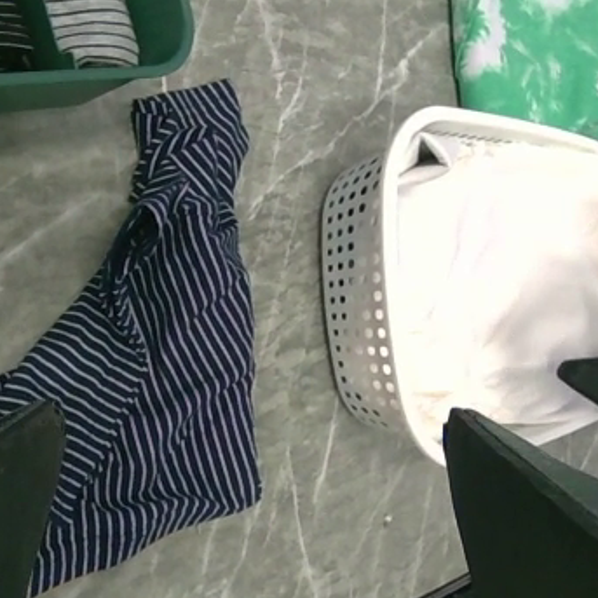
Question: If you were aiming the camera, would you swing it right or left to put the striped fabric at x=145, y=365 dead centre?
Answer: Left.

Question: Turn this picture through a full turn: is the striped fabric at x=145, y=365 then on the right or left of it?
Answer: Left.

